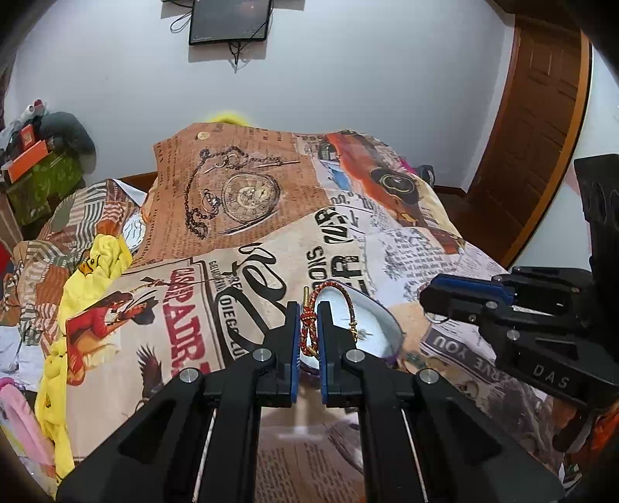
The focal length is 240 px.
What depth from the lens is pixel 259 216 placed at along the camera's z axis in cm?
47.6

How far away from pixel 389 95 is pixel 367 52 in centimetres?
33.1

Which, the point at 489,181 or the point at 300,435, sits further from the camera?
the point at 489,181

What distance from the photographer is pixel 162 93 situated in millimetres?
896

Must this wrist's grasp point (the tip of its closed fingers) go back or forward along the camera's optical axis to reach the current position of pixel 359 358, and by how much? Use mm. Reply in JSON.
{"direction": "back", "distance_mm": 53}

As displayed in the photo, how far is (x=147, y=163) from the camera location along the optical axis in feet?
3.730

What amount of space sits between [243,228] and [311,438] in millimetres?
390

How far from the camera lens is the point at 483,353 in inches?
7.95

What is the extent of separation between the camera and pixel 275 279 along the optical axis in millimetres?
293

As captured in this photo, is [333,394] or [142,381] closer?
[333,394]

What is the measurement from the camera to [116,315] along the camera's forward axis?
0.201 m

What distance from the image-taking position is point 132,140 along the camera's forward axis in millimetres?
998

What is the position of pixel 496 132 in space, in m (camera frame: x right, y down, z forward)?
(1.584, -0.990, 1.362)

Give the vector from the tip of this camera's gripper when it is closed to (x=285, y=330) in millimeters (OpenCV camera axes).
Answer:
(-10, -1, -34)

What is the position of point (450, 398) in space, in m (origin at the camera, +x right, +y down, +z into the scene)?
(0.043, 0.046, 0.053)

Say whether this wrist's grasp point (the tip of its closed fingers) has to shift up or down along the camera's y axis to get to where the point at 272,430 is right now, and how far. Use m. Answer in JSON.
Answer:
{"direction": "down", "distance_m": 0.110}

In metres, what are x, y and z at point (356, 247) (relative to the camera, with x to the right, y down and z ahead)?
(0.062, -0.002, 0.312)

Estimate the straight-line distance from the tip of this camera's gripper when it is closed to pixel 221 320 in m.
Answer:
0.130

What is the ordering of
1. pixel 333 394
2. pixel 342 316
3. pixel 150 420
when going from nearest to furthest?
1. pixel 150 420
2. pixel 333 394
3. pixel 342 316

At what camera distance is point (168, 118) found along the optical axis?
1.011m

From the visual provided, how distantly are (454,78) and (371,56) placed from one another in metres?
0.721

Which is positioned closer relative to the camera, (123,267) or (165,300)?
(165,300)

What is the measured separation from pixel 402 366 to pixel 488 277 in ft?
0.772

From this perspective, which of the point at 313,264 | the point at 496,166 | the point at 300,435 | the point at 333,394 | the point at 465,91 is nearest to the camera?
the point at 333,394

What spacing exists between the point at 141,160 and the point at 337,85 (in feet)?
4.123

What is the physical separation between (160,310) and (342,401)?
22.3cm

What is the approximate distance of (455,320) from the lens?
11.5cm
